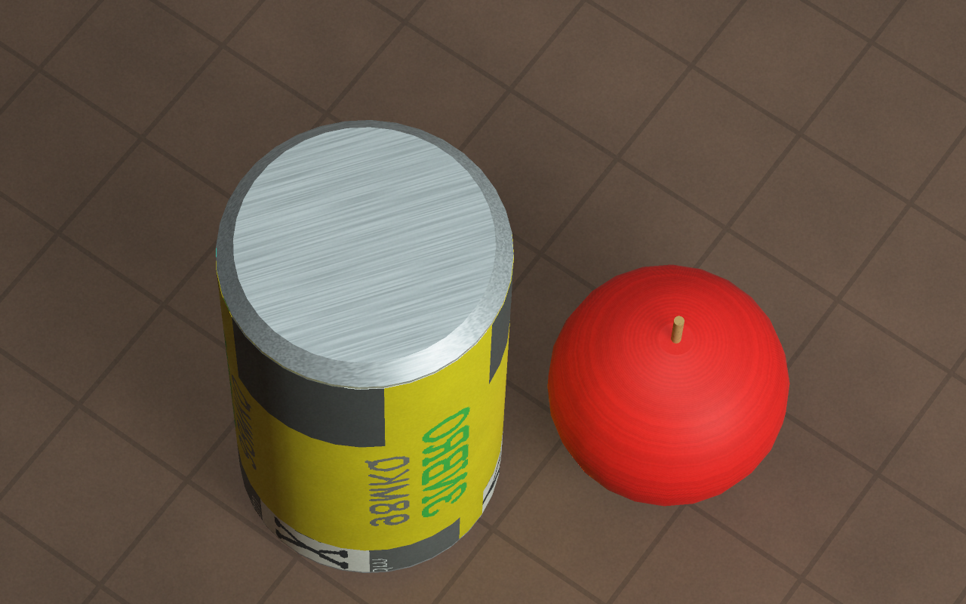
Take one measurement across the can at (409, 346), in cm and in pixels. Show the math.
Actual size ≈ 6.4 cm
Endpoints: (226, 346), (508, 346)
Size in the image = 508 − 226 = 282 px
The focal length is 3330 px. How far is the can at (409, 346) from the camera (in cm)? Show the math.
Distance from the camera = focal length × actual size ÷ size in the image = 3330 × 6.4 ÷ 282 = 75.6 cm
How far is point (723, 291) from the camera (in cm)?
81.3
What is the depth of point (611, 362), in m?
0.802
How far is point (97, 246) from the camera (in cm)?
86.9
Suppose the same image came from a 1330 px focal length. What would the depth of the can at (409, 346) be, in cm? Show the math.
Distance from the camera = focal length × actual size ÷ size in the image = 1330 × 6.4 ÷ 282 = 30.2 cm
